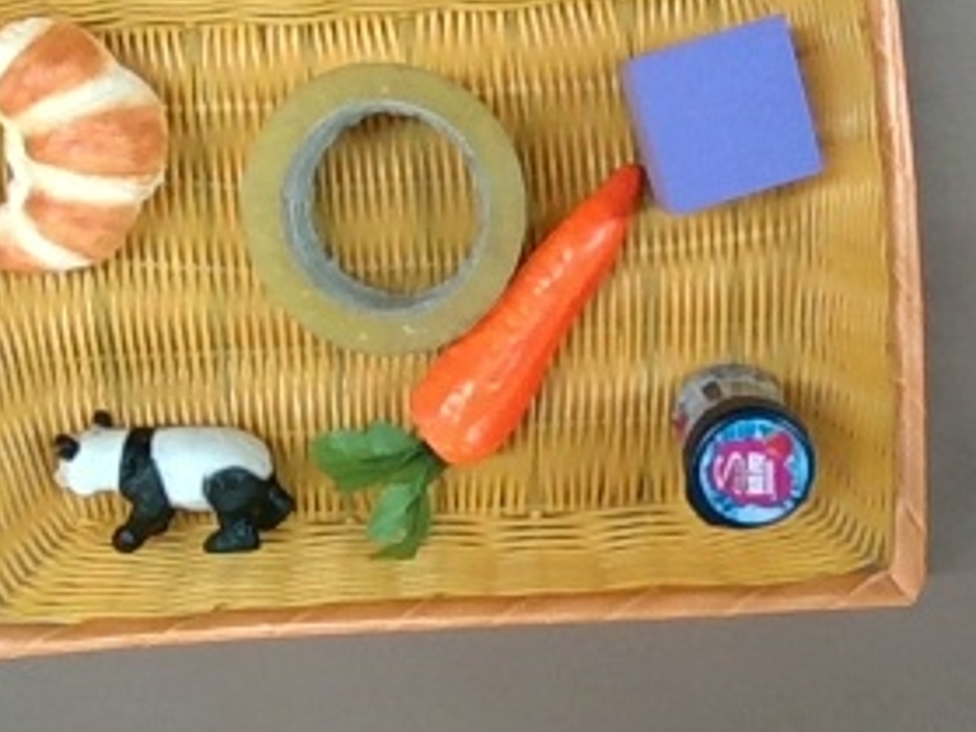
Prompt: Which would turn out longer in real life, the small bottle or the tape?
Response: The tape

Prompt: Given a maximum jaw aperture of 3.3 centimeters, is the purple block located at column 722, row 113 too wide to be grasped between the jaws? (yes/no)
Response: Yes

Prompt: Direction in the image for moving the tape to the small bottle? Answer up or down.
Response: Down

